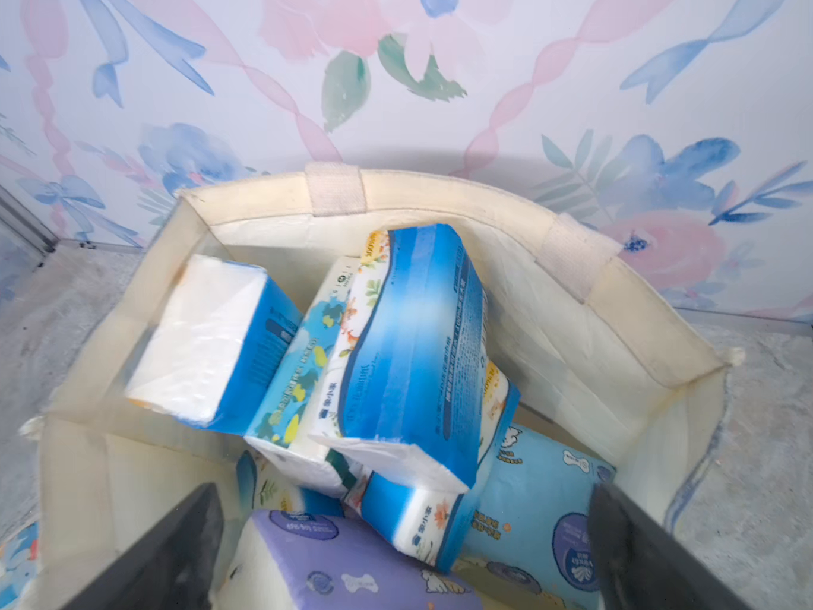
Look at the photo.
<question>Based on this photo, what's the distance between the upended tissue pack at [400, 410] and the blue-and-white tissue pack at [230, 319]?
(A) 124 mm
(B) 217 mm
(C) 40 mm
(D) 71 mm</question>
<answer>A</answer>
